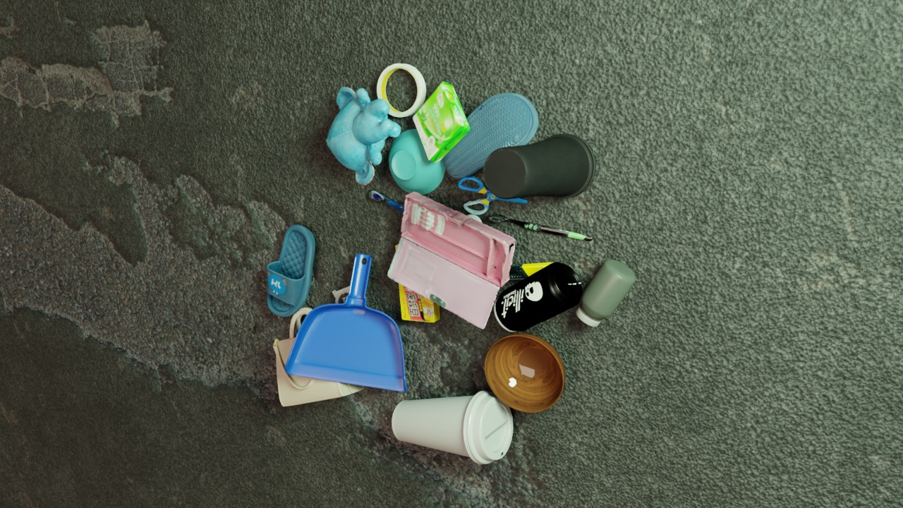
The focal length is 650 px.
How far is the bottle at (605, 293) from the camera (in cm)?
106.8
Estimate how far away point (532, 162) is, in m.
0.94
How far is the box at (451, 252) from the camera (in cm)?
115.7
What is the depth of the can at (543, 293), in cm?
110.2
